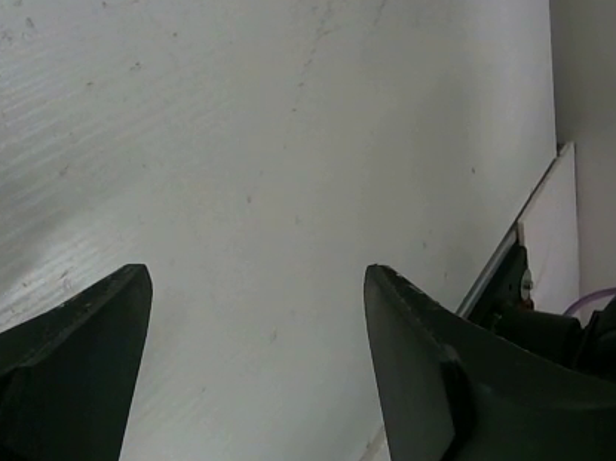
How far from the camera would you say point (169, 212) is in centimeters? A rough figure will do. Write numbers in words.
Nineteen centimetres
Let me know the depth of point (603, 12). [centimeters] A rough figure will do. Write numbers in words.
Fifty-seven centimetres
Please tell me the depth of point (244, 362) as seen from the camera. [centimeters] A rough figure will do. Write numbers in words.
Twenty-three centimetres
